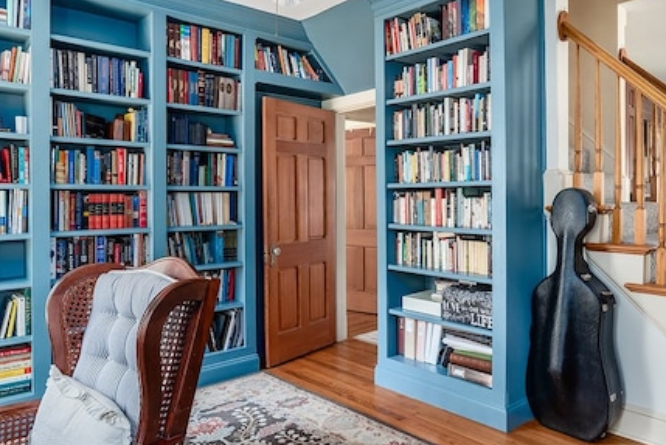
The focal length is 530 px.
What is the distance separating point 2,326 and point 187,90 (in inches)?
69.2

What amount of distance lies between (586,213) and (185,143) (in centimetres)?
254

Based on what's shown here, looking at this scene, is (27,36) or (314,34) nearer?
(27,36)

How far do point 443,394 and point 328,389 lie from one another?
764mm

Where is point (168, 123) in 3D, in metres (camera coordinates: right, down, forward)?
(-1.08, -0.66, 3.56)

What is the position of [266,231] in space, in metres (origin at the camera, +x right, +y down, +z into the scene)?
(-0.47, 0.06, 3.88)

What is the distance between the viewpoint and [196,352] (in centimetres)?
159

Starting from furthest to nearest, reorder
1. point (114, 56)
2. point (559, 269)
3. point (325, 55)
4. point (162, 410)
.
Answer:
point (325, 55) → point (114, 56) → point (559, 269) → point (162, 410)

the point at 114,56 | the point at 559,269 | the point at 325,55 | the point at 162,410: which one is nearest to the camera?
the point at 162,410

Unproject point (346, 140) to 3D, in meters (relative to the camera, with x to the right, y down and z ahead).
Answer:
(0.16, -0.91, 5.75)

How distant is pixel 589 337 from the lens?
2538 mm

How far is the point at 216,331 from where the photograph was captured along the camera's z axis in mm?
3806

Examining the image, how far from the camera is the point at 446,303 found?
10.5ft

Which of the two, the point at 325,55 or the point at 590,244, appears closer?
the point at 590,244

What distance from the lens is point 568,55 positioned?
302 cm

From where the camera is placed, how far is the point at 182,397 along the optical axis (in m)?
1.58

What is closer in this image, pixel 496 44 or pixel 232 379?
pixel 496 44

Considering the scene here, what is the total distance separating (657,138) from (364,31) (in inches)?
82.2

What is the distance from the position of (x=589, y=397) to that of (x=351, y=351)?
2.06 metres

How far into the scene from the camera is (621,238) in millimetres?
2802

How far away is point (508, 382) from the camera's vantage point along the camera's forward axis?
2813 mm

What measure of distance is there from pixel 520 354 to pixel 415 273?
87 centimetres

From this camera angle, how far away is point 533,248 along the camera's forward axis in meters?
2.92
